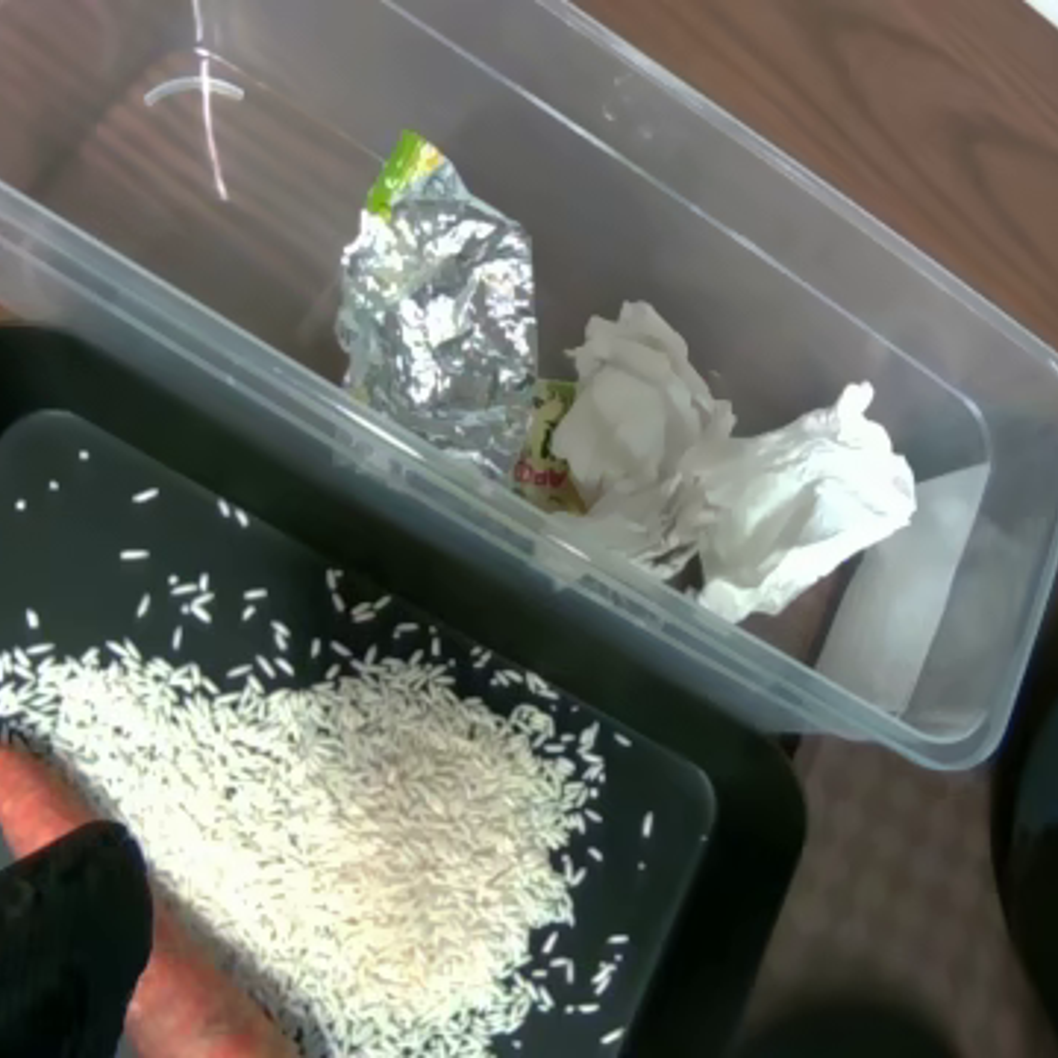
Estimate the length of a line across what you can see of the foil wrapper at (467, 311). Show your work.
Actual size: about 6.4 cm
Edge pixels: (347, 248), (537, 348)
Size in the image = sqrt((537 - 347)^2 + (348 - 248)^2) = 215 px
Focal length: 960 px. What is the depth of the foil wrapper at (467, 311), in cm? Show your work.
Depth = focal length * actual size / size in the image = 960 * 6.4 / 215 = 28.6 cm
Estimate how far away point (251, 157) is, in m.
0.317
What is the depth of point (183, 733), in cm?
26.6
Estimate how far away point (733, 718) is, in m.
0.299
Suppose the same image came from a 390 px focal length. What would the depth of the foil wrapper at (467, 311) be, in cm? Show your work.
Depth = focal length * actual size / size in the image = 390 * 6.4 / 215 = 11.6 cm
